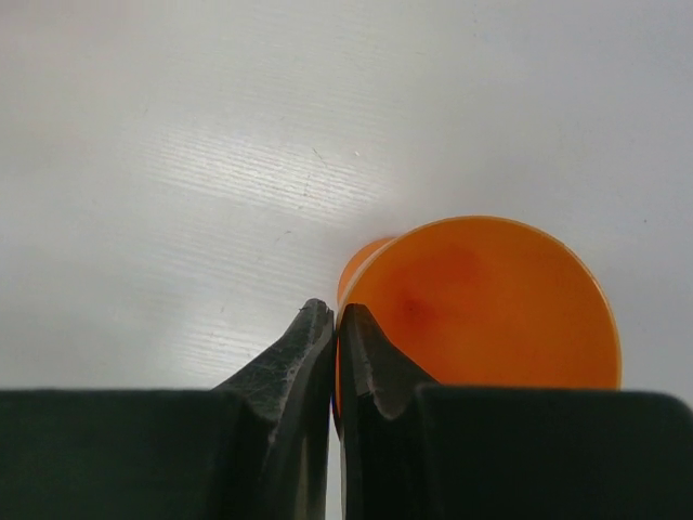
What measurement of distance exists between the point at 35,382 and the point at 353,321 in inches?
11.32

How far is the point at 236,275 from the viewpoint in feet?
0.98

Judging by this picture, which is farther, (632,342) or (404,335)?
(632,342)

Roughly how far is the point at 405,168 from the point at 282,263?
3.87 inches

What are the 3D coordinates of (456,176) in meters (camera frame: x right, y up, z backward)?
(0.069, 0.052, -0.292)

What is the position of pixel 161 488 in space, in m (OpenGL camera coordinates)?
(-0.012, -0.015, -0.030)

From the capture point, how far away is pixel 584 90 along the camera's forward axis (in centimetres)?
28.6

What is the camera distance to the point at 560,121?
0.29 m

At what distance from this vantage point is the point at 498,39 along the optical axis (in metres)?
0.28

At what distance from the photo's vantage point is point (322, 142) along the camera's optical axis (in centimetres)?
29.2

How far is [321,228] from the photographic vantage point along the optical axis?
0.30 m

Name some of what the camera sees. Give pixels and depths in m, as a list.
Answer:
- orange bowl (495, 304): 0.188 m

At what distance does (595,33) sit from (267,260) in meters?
0.25

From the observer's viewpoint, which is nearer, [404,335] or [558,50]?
[404,335]

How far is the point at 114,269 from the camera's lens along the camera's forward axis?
0.30 meters

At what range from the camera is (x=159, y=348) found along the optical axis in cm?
30.5
